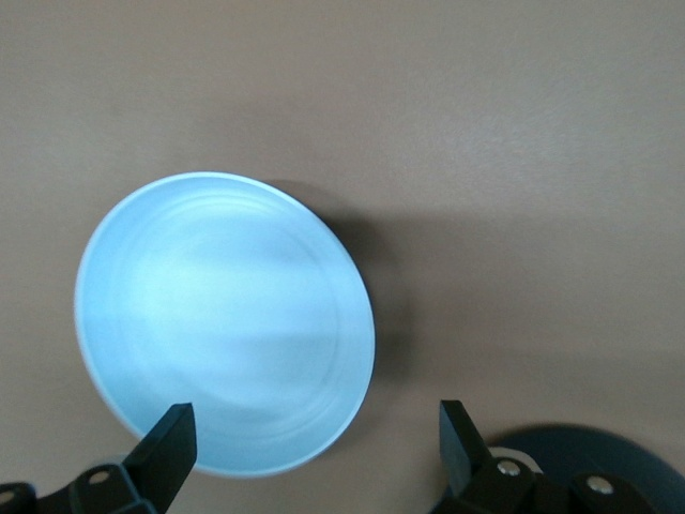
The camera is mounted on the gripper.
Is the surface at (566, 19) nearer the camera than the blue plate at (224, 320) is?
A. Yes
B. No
A.
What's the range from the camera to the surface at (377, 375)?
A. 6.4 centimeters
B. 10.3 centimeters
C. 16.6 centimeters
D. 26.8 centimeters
D.
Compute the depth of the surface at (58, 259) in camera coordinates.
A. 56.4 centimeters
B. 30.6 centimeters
B.
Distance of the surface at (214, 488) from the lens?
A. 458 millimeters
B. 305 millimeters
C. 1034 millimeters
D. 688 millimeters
B.
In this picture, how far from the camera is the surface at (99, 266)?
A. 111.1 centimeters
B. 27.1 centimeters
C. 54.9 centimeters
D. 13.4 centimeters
B.
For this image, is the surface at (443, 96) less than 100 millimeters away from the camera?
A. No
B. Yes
A.
